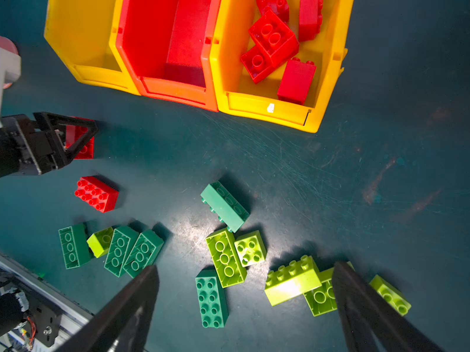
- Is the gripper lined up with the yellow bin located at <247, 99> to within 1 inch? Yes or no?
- No.
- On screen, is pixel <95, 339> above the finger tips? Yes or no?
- No.
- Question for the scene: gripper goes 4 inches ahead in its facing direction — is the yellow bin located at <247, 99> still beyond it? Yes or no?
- Yes.
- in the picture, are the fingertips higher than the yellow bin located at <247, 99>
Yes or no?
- No.
